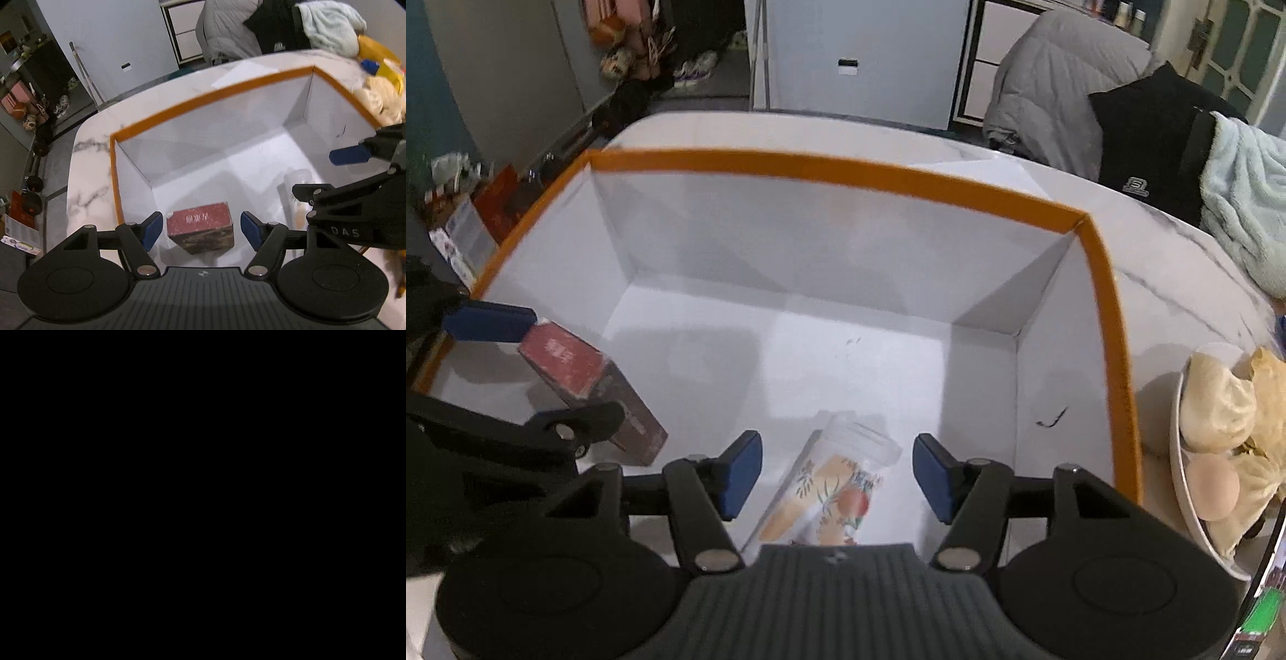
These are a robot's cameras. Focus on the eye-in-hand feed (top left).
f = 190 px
- What distance separates the surface at 265,217 from the camera?
a. 15.6 cm
b. 23.3 cm
c. 10.4 cm
- b.
- Is the orange-rimmed box at pixel 203,97 or is the surface at 290,243 the farther one from the camera?
a. the surface at 290,243
b. the orange-rimmed box at pixel 203,97
- b.
- What's the depth of the surface at 171,112 in this frame?
a. 20.4 cm
b. 7.1 cm
c. 12.0 cm
d. 4.2 cm
- a.
- Measure the orange-rimmed box at pixel 203,97 to the surface at 303,191, straight line.
a. 14.4 cm
b. 9.8 cm
c. 6.6 cm
- a.
- Tell me the distance from the camera to the surface at 265,262.
a. 3.1 cm
b. 2.1 cm
c. 6.5 cm
d. 4.5 cm
- c.
